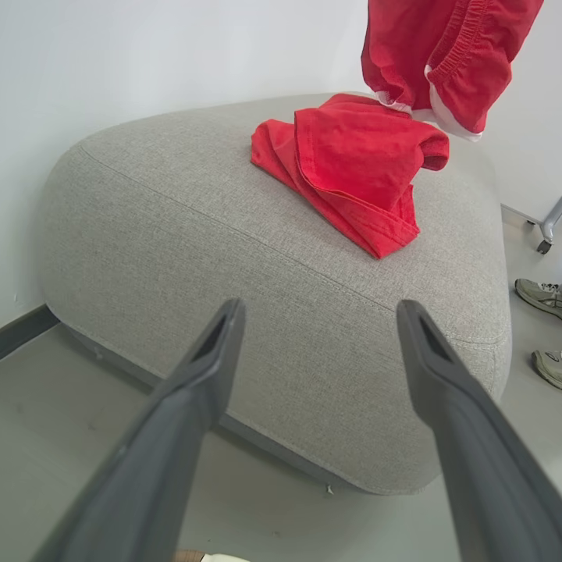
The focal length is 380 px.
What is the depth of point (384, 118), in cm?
38.7
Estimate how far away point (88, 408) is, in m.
0.52
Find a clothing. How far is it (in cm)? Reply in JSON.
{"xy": [351, 163], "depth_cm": 39.0}
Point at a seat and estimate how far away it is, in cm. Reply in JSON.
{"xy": [288, 257], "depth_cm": 36.7}
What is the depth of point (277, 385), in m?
0.40
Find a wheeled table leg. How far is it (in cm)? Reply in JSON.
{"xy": [560, 211], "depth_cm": 201.1}
